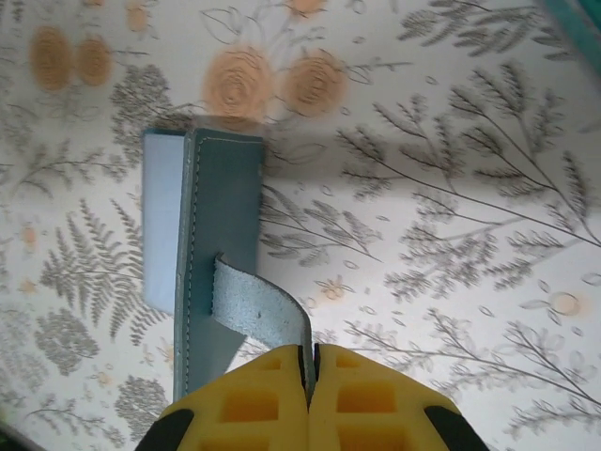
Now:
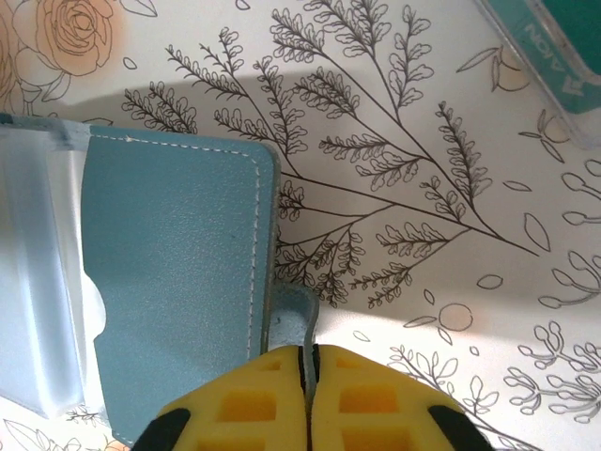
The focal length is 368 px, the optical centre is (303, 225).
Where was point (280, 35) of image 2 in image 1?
[455, 101]
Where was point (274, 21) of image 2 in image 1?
[452, 92]
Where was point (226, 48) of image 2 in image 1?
[416, 106]
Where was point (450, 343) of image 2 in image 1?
[558, 323]
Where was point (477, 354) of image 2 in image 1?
[580, 335]
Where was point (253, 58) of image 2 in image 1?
[434, 114]
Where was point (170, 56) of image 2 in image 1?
[375, 109]
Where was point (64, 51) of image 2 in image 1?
[301, 101]
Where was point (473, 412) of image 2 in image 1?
[572, 381]
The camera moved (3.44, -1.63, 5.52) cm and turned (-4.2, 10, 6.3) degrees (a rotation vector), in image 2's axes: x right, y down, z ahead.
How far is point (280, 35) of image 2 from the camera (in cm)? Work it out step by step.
In image 1: (455, 101)
Lens distortion: small
Corrected for the turn = (455, 101) rotated by (4.2, -10, -6.3) degrees = (372, 65)
Disparity in x = 372 - 280 = 92 px
Pixels from centre = 372 - 303 = 69 px
Depth = (focal length · move right - pixels from centre · move ahead) / disparity = (368 · 3.44 - 69 · 5.52) / 92 = (1265.92 - 380.88) / 92 = 885.04 / 92 = 9.6 cm
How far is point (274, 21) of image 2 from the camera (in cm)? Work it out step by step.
In image 1: (452, 92)
Lens distortion: small
Corrected for the turn = (452, 92) rotated by (4.2, -10, -6.3) degrees = (369, 56)
Disparity in x = 369 - 274 = 95 px
Pixels from centre = 369 - 303 = 66 px
Depth = (focal length · move right - pixels from centre · move ahead) / disparity = (368 · 3.44 - 66 · 5.52) / 95 = (1265.92 - 364.32) / 95 = 901.6 / 95 = 9.5 cm
